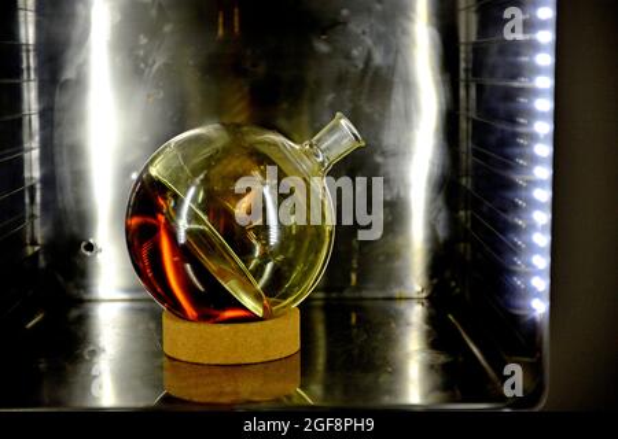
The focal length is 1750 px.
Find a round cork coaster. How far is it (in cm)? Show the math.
Pixel: (232, 339)
Opposite edges: (164, 342), (300, 338)
Span in pixels = √((300 - 164)² + (342 - 338)²) = 136 px
Actual span ≈ 10.6 cm
Distance = focal length · actual span / span in pixels = 1750 · 10.6 / 136 = 136.4 cm
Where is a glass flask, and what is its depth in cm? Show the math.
Pixel: (234, 220)
Opposite edges: (143, 280), (360, 137)
Span in pixels = √((360 - 143)² + (280 - 137)²) = 260 px
Actual span ≈ 20.1 cm
Distance = focal length · actual span / span in pixels = 1750 · 20.1 / 260 = 135.3 cm
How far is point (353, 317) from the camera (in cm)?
151.6
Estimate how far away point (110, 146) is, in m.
1.557
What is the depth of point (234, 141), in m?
1.362
